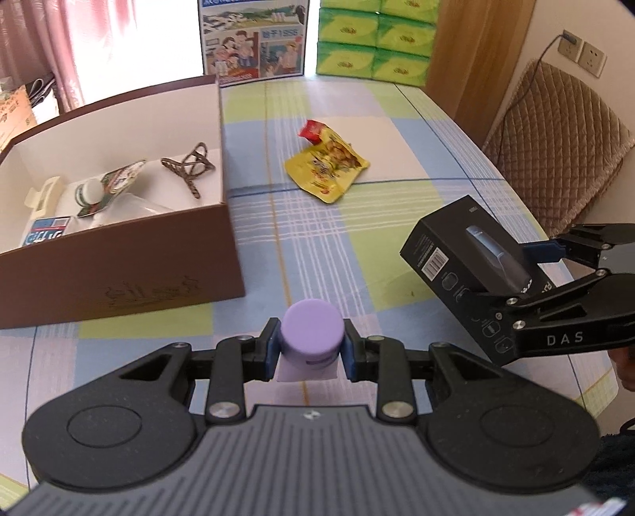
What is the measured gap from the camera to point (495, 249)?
19.9 centimetres

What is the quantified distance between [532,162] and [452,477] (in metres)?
0.98

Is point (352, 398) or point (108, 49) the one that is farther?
point (108, 49)

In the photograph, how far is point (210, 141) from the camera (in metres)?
0.38

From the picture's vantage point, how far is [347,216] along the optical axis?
33.5cm

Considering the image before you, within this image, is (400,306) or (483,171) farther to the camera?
(483,171)

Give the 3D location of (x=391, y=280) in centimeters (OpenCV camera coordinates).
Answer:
(7.8, 2.8, 28.7)

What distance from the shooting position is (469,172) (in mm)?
417

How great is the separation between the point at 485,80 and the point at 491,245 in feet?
2.92

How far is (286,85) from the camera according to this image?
54.3 centimetres

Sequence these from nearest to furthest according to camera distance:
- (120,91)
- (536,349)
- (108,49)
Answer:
(536,349), (108,49), (120,91)

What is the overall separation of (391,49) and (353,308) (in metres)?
0.59

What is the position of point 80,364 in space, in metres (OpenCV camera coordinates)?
(-0.219, 0.105, 0.199)

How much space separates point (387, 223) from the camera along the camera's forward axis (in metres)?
0.33

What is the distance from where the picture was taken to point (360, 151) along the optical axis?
41.5 centimetres

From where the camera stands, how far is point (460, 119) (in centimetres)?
86.4

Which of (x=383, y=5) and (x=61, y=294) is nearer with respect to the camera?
(x=61, y=294)

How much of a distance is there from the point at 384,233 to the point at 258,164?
7.39 inches

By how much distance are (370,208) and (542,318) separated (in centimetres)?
24.9

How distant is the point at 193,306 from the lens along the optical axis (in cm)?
25.1

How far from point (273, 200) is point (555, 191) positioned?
80.7cm

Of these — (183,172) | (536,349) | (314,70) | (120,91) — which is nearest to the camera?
(536,349)

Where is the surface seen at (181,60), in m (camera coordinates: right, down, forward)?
(-0.712, -1.038, 1.235)
